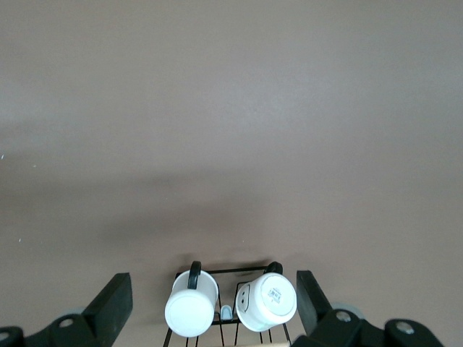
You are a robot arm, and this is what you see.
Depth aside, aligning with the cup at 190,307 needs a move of 61 millimetres left and 209 millimetres down.
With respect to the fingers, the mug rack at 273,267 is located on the right.
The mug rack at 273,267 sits 568 millimetres from the camera.
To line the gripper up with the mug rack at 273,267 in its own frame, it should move 97 millimetres right and 176 millimetres down.
